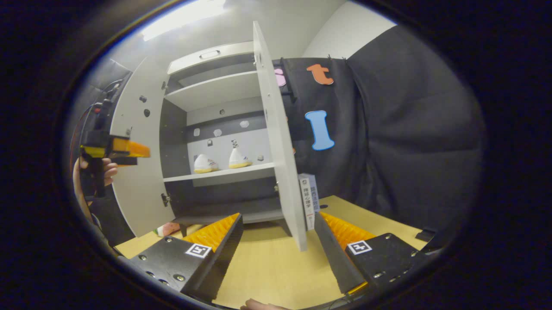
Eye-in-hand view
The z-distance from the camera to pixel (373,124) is 82.3 centimetres.
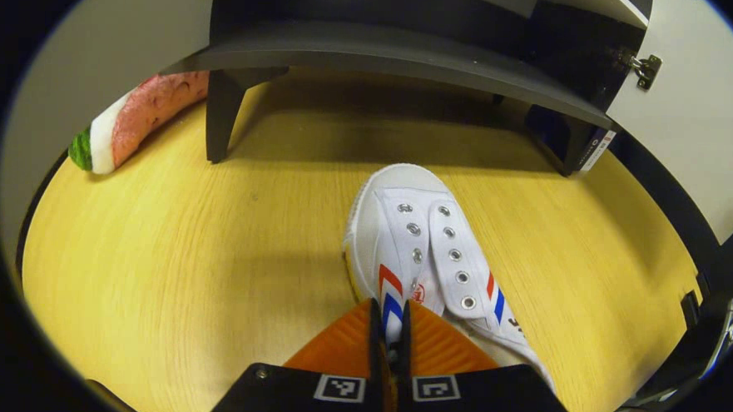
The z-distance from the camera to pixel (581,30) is 21.8 centimetres.
